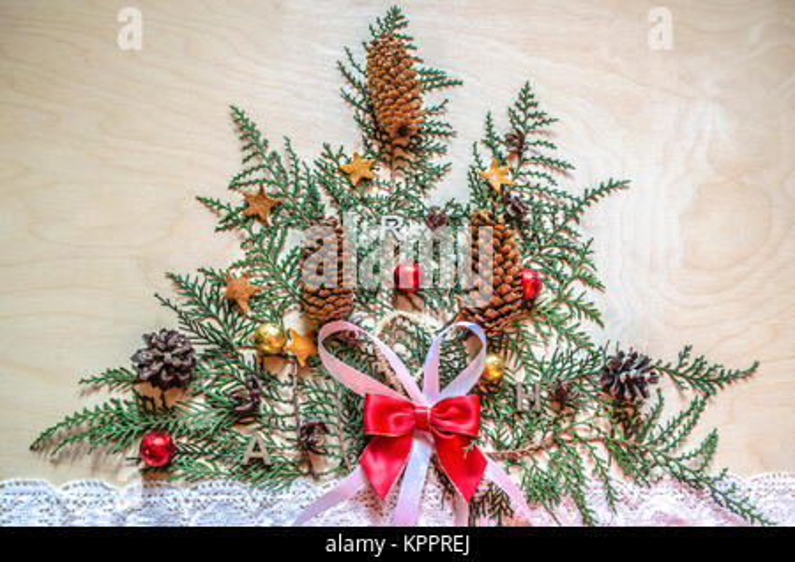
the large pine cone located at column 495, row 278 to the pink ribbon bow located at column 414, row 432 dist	0.131 m
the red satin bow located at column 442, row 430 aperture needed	0.089 m
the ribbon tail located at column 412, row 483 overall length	0.068 m
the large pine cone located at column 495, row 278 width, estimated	0.036 m
